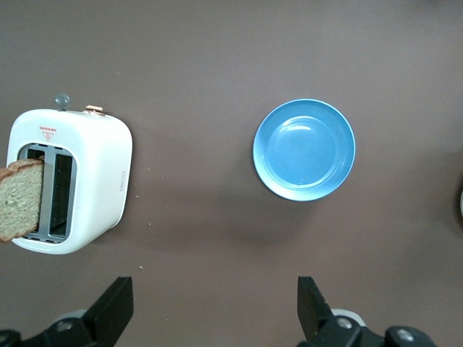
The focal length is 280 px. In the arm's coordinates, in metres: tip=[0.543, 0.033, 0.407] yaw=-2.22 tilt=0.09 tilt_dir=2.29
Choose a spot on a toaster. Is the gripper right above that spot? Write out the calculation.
Toaster: pixel (100, 177)
Spot straight below the gripper: (232, 170)
Gap right in the image ≈ -0.206 m
Gap up in the image ≈ 0.014 m (measured parallel to the ground, though from here the point appears below the landing spot)
Image right, in the arm's axes = (cos(yaw), sin(yaw)) = (cos(-2.22), sin(-2.22)) = (-0.605, -0.797)
Image up, in the arm's axes = (-sin(yaw), cos(yaw)) = (0.797, -0.605)
Move = gap right × image right + gap up × image up = -0.206 × (-0.605, -0.797) + 0.014 × (0.797, -0.605) = (0.136, 0.156) m
New position = tip + move = (0.543, 0.033) + (0.136, 0.156) = (0.679, 0.189) m
Distance to move = √(0.136² + 0.156²) = 0.207 m
Lined up (within 0.02 m)? 0.207 ≥ 0.02, so no
